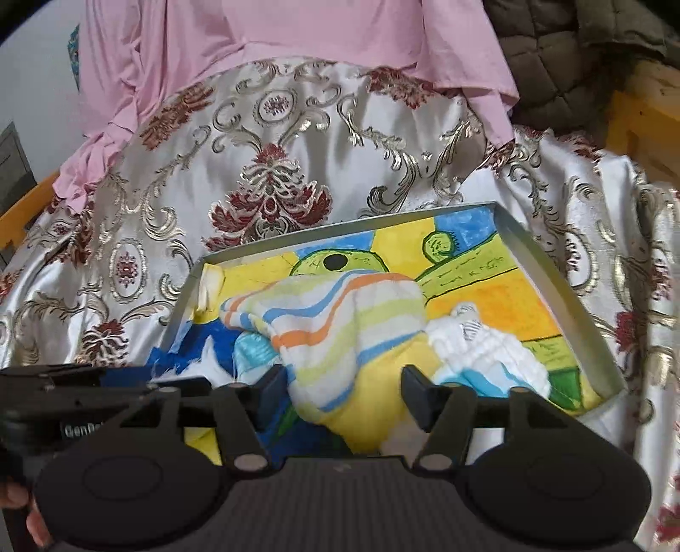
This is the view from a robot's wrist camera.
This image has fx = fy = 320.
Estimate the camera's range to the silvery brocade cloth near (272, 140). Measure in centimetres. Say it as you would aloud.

Thirty-five centimetres

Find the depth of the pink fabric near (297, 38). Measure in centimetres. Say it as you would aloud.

Fifty-three centimetres

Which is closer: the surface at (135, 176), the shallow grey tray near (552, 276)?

The shallow grey tray near (552, 276)

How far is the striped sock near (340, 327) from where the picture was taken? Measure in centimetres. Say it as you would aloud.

Nineteen centimetres

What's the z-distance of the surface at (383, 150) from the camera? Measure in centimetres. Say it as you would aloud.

Thirty-three centimetres

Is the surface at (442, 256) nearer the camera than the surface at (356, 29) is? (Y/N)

Y

